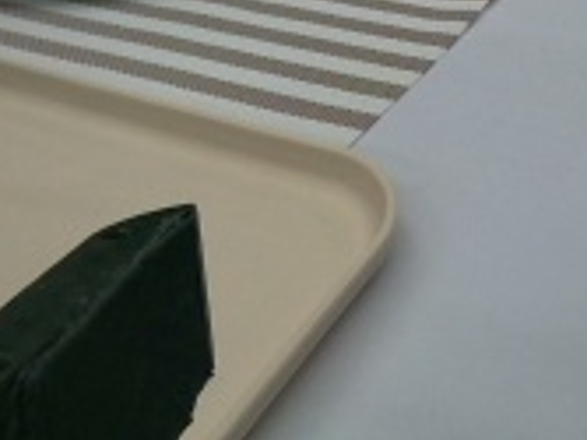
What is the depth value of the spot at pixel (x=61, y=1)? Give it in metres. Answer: The spot at pixel (x=61, y=1) sits about 0.385 metres away.
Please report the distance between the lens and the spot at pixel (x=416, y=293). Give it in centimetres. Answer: It's 20.2 centimetres away.
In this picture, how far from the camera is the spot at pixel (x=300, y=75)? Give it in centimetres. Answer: Somewhere near 30.2 centimetres.
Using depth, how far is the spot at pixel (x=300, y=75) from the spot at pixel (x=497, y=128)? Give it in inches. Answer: The distance is about 3.3 inches.
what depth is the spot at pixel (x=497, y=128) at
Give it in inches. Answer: That's 10.1 inches.
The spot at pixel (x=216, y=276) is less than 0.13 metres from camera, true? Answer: No.
